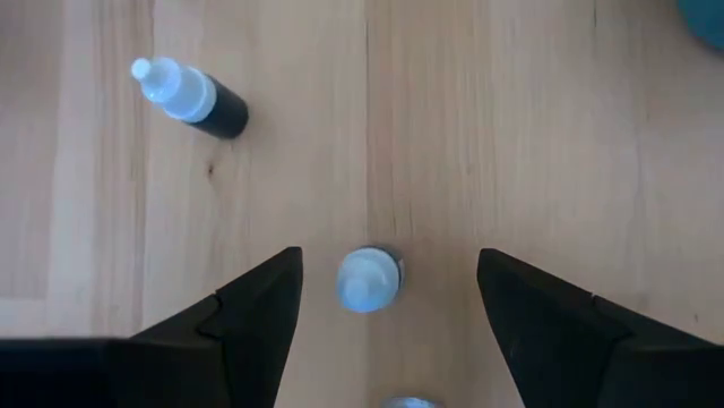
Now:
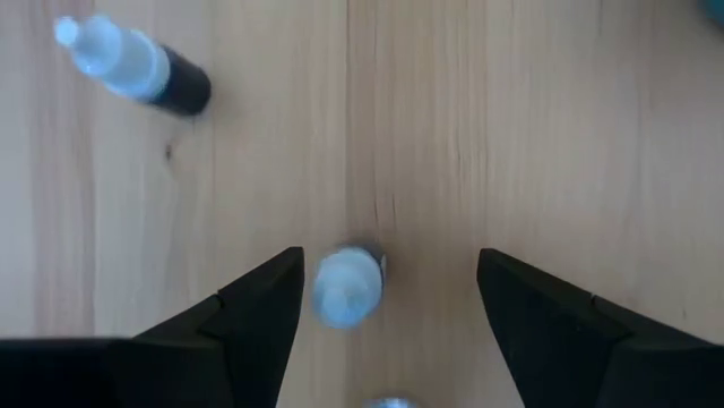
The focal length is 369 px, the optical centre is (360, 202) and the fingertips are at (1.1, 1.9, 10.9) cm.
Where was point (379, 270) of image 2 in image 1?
[397, 267]
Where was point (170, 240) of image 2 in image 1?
[210, 248]
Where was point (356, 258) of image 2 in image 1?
[377, 255]
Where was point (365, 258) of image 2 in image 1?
[385, 256]
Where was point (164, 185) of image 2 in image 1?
[206, 198]
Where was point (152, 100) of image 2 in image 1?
[200, 124]
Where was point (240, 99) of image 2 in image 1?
[273, 121]
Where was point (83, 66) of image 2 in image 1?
[148, 95]
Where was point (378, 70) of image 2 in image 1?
[394, 91]
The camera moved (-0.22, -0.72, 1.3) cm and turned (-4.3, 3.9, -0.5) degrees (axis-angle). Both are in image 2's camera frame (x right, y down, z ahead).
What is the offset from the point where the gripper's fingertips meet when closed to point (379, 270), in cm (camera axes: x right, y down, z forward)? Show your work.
Match in image 1: (397, 267)
Lens distortion: small
Without the rotation = (397, 267) rotated by (4.3, -3.9, 0.5) degrees = (371, 239)
Parallax in y = 239 - 270 = -31 px
Pixels from centre = 239 - 202 = 37 px
Depth = (focal length * move down - pixels from centre * move ahead) / parallax = (369 * (-0.72) - 37 * 1.3) / (-31) = (-265.68 - 48.1) / (-31) = -313.78 / (-31) = 10.1 cm
Right of the camera = (x - centre x) * depth / focal length = (379 - 360) * 10.1 / 369 = 0.5 cm
Down from the camera = (y - centre y) * depth / focal length = (270 - 202) * 10.1 / 369 = 1.9 cm
From the fingertips = (right, down, depth) - fingertips = (0.5, 1.9, 10.1) - (1.1, 1.9, 10.9) = (-0.6, 0.0, -0.8) cm
Would the fingertips close on that exact spot? yes
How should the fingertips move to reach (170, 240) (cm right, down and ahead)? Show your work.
Match in image 1: (210, 248)
Lens distortion: small, but the shift is too small to rely on once the turn is undone
Depth: about 13.3 cm
Right of the camera = (x - centre x) * depth / focal length = (170 - 360) * 13.3 / 369 = -6.8 cm
Down from the camera = (y - centre y) * depth / focal length = (240 - 202) * 13.3 / 369 = 1.4 cm
From the fingertips = (right, down, depth) - fingertips = (-6.8, 1.4, 13.3) - (1.1, 1.9, 10.9) = (-7.9, -0.5, 2.4) cm
Would the fingertips close on that exact spot? no
